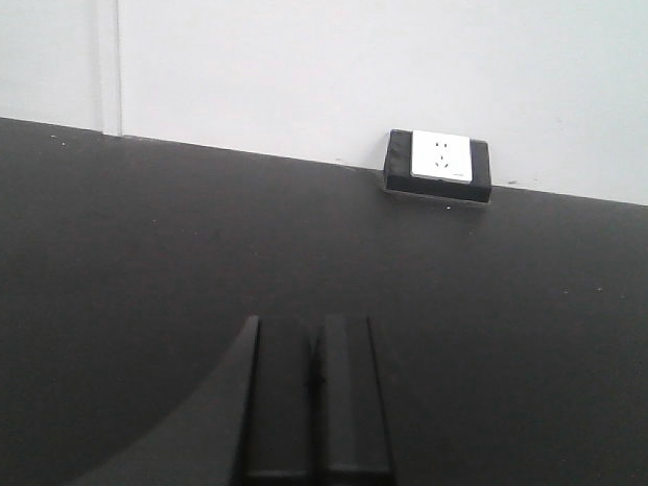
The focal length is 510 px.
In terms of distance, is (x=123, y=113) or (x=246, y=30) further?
(x=123, y=113)

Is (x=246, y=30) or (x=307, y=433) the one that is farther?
(x=246, y=30)

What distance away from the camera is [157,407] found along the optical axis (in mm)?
328

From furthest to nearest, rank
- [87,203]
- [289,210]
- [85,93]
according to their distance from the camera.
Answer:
[85,93] > [289,210] > [87,203]

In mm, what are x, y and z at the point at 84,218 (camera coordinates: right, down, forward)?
(-253, -26, 542)

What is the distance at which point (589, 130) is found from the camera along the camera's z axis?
30.89 inches

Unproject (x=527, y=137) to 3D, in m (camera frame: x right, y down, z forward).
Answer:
(0.311, -0.162, 0.793)

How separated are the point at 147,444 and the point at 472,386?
1.146ft

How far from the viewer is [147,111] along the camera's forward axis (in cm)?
79.6

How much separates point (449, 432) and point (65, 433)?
23.5 cm

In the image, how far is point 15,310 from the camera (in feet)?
1.289

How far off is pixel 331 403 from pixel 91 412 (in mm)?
280

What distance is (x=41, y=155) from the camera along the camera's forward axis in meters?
0.687

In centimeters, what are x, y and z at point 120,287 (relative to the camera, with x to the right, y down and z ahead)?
(-17.2, 3.7, 43.8)

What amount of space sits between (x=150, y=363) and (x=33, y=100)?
0.627 metres

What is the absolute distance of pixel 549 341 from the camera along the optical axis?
0.454 m

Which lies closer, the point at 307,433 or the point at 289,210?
the point at 307,433

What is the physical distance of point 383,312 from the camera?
459 mm

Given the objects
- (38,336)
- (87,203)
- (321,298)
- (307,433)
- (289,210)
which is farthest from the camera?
(289,210)

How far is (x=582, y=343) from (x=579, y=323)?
3.4 centimetres

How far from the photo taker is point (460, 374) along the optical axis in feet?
1.306

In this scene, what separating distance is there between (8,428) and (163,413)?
8.5cm

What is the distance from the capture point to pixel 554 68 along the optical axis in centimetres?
74.3
